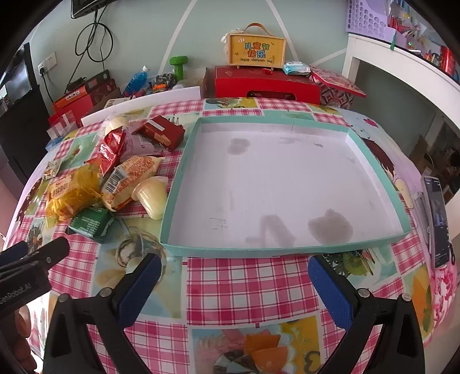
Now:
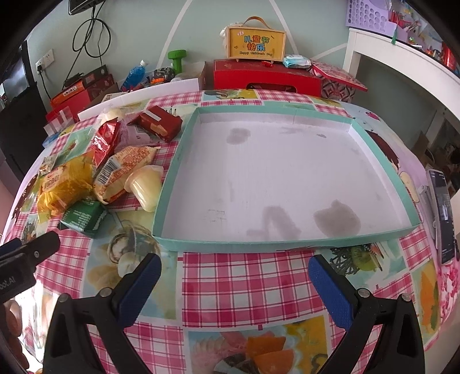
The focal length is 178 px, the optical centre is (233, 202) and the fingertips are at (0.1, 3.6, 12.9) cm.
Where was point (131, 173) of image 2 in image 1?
[138, 184]
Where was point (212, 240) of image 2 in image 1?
[214, 246]
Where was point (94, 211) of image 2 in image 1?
[102, 218]
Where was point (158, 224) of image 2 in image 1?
[165, 231]
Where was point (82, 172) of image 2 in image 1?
[90, 181]
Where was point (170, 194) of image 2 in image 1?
[175, 203]
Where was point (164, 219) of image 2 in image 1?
[170, 227]
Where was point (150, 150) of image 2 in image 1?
[155, 160]
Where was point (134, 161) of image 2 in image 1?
[140, 171]
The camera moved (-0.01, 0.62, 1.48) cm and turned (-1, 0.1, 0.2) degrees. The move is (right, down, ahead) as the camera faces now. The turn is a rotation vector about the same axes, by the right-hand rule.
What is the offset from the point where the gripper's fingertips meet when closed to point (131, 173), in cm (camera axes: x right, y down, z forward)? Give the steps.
In image 1: (138, 184)
Lens distortion: too large to triangulate
Estimated depth: about 15.8 cm
Right of the camera: about -10.3 cm
Down from the camera: about -3.0 cm
From the fingertips = (right, down, depth) - fingertips = (-10.3, -3.0, 15.8) - (0.1, 3.6, 12.9) = (-10.4, -6.6, 2.9) cm
Between the fingers? no
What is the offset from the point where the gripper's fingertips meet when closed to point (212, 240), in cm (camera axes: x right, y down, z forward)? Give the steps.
In image 1: (214, 246)
Lens distortion: small
Corrected for the turn = (214, 246) rotated by (1, -0.1, -0.2) degrees = (214, 243)
Disparity in y = 243 - 240 = 3 px, too small to triangulate
Estimated depth: about 15.7 cm
Right of the camera = (x - centre x) * depth / focal length = (212 - 233) * 15.7 / 178 = -1.9 cm
Down from the camera = (y - centre y) * depth / focal length = (240 - 202) * 15.7 / 178 = 3.4 cm
From the fingertips = (right, down, depth) - fingertips = (-1.9, 3.4, 15.7) - (0.1, 3.6, 12.9) = (-2.0, -0.2, 2.8) cm
Between the fingers? no
